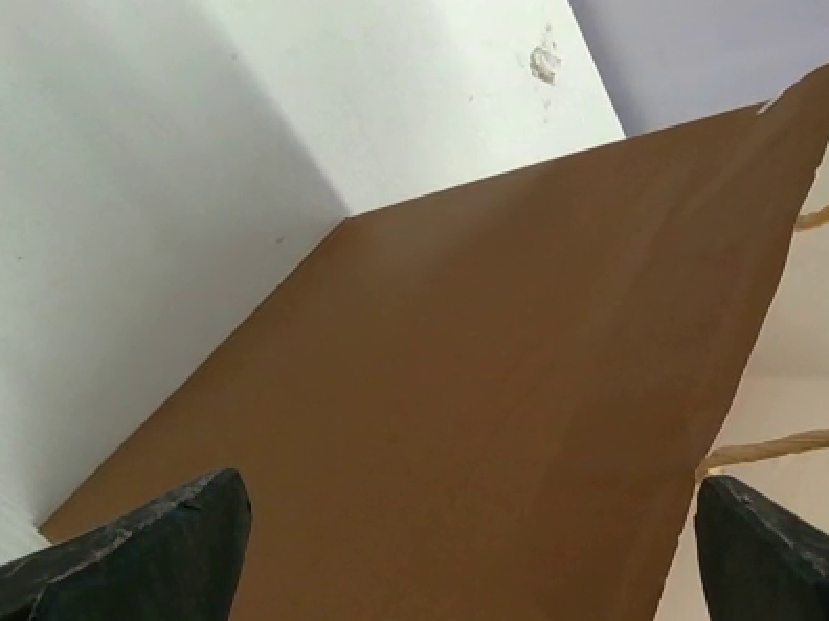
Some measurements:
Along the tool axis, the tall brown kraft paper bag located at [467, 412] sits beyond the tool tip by 6.8 centimetres.
